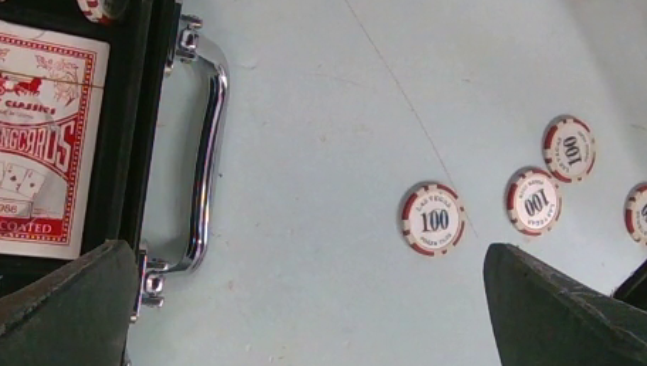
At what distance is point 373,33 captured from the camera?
32.8cm

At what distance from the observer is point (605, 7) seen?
395 mm

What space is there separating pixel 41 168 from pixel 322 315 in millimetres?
156

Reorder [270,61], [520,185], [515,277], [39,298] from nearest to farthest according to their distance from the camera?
[39,298] → [515,277] → [270,61] → [520,185]

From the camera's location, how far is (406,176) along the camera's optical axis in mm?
337

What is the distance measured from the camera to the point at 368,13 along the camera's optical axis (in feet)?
1.070

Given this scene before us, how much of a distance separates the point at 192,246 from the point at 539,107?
0.226 meters

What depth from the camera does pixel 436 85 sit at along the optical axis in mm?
344

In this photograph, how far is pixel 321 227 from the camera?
1.040ft

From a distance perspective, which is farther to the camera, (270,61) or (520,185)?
(520,185)

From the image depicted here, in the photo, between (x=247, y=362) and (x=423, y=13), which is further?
(x=423, y=13)

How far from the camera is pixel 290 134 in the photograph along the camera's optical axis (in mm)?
310

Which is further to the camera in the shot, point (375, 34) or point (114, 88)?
point (375, 34)

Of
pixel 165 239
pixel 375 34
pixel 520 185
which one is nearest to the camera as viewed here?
pixel 165 239

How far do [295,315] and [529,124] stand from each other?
0.183 meters

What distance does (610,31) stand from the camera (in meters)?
0.397

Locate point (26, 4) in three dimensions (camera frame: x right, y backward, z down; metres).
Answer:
(-0.119, -0.240, -0.071)

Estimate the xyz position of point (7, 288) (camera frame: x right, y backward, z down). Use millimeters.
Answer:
(-124, -235, 41)

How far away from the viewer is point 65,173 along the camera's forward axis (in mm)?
243

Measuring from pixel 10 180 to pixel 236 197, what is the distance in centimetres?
10.3

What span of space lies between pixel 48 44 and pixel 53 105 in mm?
24

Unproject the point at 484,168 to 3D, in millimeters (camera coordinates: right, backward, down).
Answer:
(94, -358, -9)

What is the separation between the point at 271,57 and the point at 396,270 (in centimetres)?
13.2
